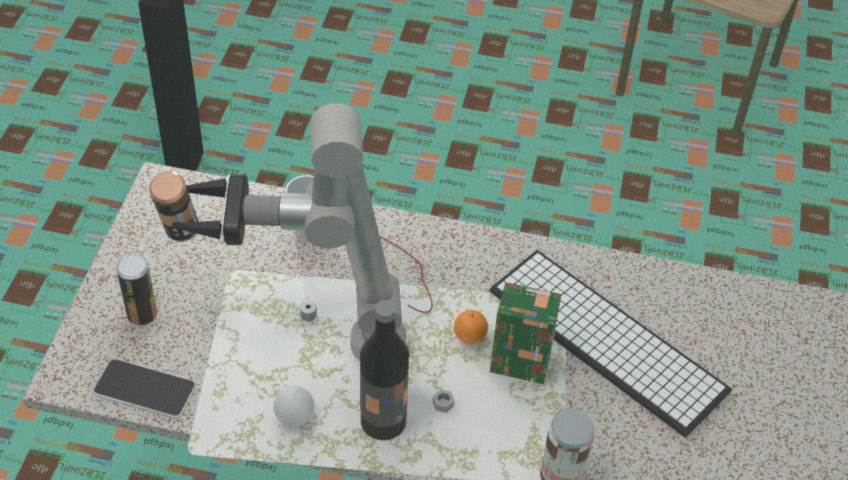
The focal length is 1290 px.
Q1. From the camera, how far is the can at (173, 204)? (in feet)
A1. 6.1

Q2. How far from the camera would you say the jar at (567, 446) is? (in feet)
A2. 6.4

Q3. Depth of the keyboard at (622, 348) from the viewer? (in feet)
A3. 7.3

